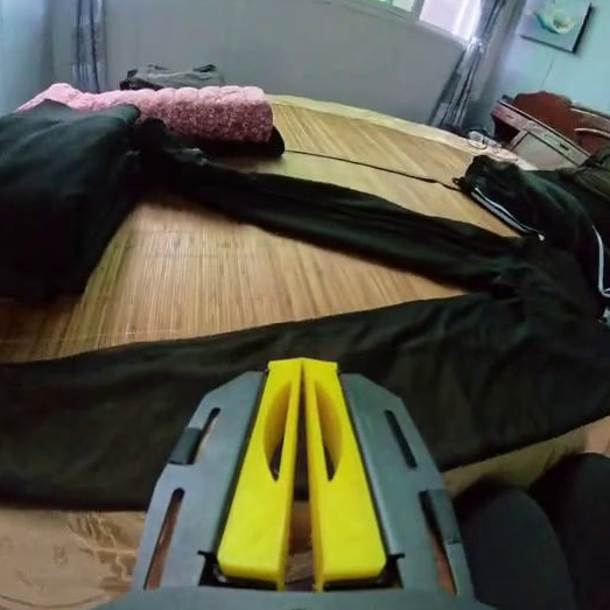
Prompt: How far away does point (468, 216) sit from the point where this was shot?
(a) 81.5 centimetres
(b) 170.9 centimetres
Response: a

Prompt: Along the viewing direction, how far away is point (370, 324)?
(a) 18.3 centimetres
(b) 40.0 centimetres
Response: b

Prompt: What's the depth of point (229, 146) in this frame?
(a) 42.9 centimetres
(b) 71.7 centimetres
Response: b

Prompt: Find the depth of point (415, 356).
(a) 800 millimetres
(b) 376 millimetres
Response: b

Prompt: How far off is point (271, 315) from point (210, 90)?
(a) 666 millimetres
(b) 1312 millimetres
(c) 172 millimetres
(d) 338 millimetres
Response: a

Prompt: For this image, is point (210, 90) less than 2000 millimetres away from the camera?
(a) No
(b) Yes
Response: b

